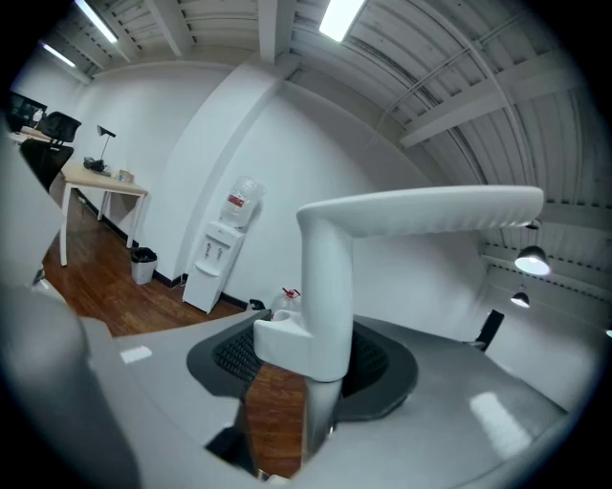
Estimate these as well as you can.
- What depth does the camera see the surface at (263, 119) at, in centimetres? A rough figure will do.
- Roughly 129 cm from the viewpoint.
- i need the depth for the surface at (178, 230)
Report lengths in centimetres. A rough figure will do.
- The camera is 113 cm from the surface at (178, 230).
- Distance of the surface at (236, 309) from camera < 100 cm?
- No.
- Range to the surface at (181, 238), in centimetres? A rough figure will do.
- Close to 115 cm.
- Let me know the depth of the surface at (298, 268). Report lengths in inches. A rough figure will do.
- Somewhere near 64 in.
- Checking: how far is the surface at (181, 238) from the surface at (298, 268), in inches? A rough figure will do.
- ~50 in
